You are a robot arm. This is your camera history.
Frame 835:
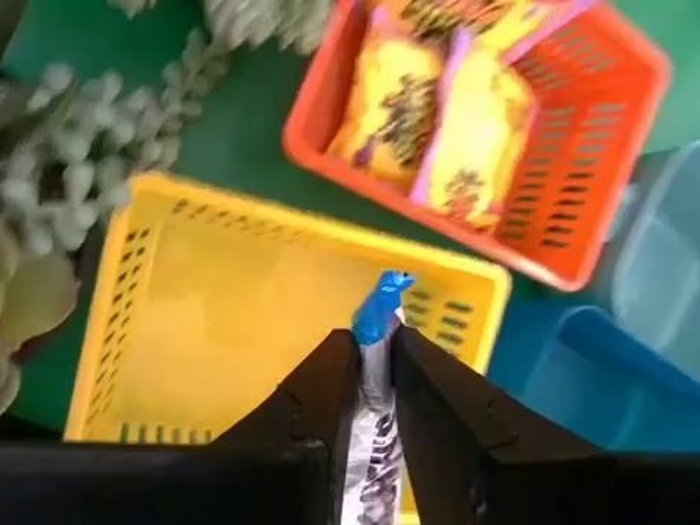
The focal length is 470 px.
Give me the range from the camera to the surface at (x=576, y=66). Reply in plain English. 23.5 cm from the camera.
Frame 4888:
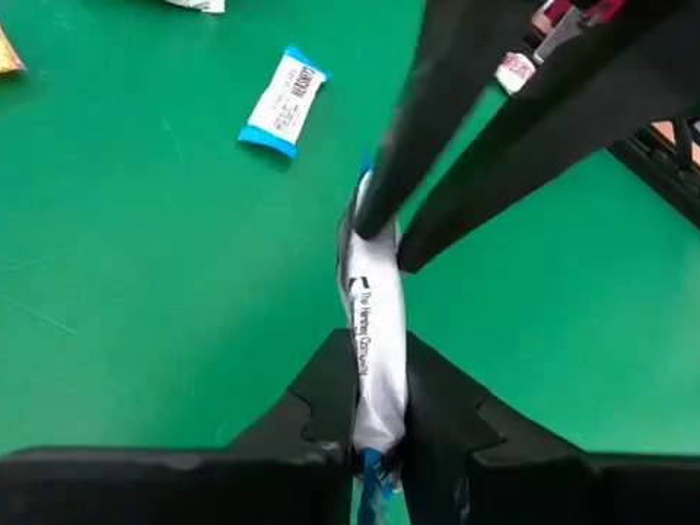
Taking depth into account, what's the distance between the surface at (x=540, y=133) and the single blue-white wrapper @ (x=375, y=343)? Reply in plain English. About 5.0 cm apart.
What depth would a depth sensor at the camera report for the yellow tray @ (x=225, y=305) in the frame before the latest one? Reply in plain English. About 20.8 cm.
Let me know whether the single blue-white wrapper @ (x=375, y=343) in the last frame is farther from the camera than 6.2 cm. yep
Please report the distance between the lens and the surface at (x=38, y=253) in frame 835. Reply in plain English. It's about 12.2 cm away.
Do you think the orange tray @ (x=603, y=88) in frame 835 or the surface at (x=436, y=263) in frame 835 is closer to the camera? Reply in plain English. The surface at (x=436, y=263) in frame 835.
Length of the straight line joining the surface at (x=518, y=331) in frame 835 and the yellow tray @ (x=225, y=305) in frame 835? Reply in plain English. They're about 13.3 cm apart.
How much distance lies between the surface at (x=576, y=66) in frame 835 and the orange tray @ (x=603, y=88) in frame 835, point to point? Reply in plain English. I get 1.7 cm.
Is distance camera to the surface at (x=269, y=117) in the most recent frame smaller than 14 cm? nope
